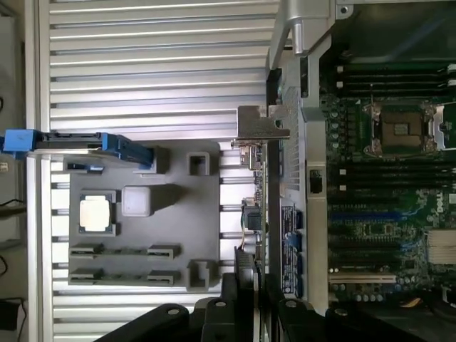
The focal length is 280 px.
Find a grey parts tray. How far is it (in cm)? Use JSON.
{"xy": [168, 247], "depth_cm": 38.6}
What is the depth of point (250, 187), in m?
0.399
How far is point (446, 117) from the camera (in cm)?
37.5
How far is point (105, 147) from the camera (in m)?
0.240
